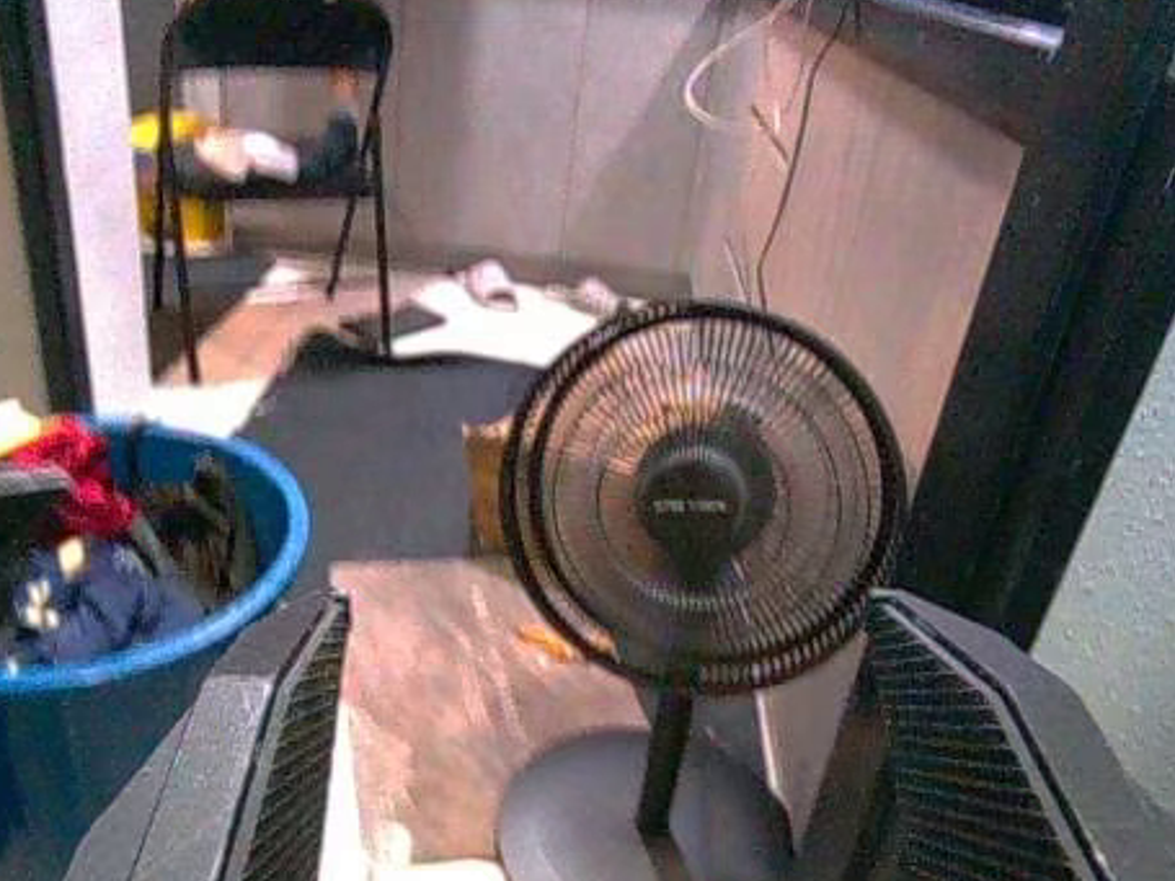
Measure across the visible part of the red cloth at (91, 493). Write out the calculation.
Physical size ~ 8.9 cm
Opposite edges: (44, 433), (122, 533)
Size in pixels = sqrt((122 - 44)**2 + (533 - 433)**2) = 127 px
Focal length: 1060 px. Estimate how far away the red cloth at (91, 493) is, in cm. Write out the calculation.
Depth = focal length * physical size / size in pixels = 1060 * 8.9 / 127 = 74.3 cm
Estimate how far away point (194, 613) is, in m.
0.716
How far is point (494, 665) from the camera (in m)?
1.358
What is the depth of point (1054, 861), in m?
0.075
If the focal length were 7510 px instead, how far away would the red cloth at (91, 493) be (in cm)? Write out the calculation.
Depth = focal length * physical size / size in pixels = 7510 * 8.9 / 127 = 526.3 cm
